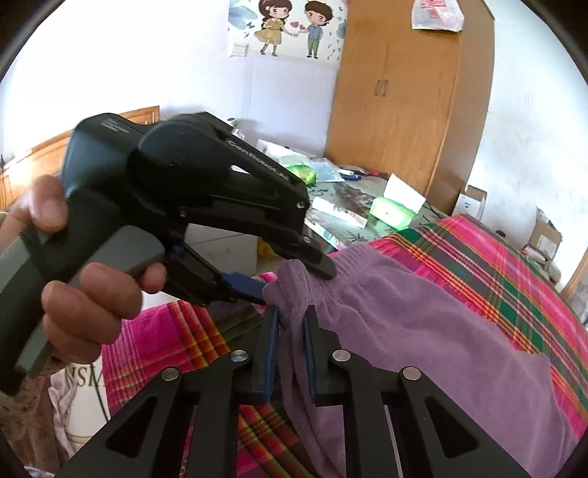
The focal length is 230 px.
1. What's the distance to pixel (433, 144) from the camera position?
31.0 in
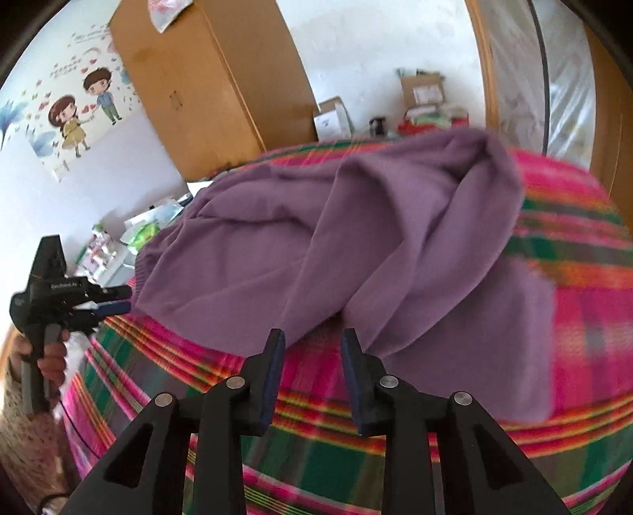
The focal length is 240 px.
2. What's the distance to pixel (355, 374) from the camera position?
3.2 in
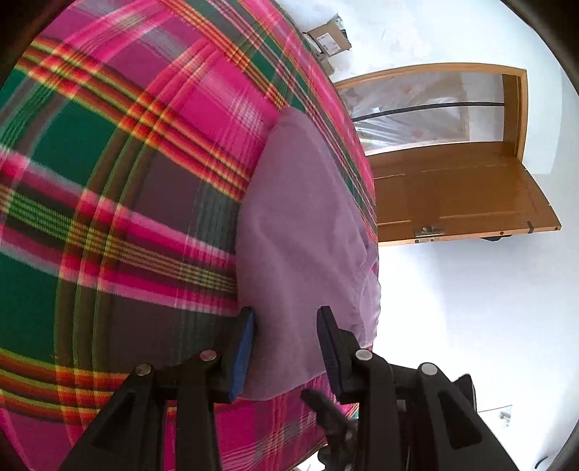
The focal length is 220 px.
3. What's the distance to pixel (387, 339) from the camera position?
52.7 in
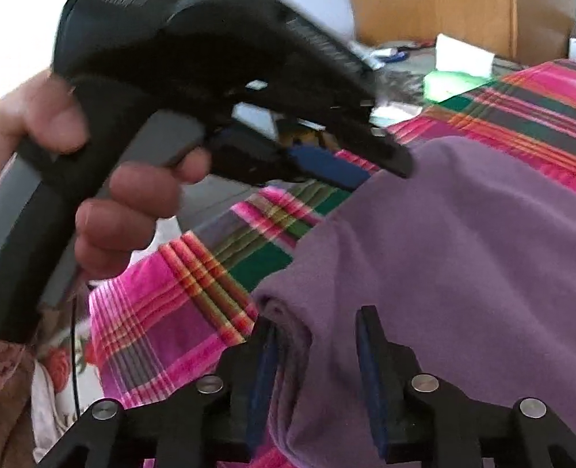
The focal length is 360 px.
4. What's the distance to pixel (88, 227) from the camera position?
4.1 in
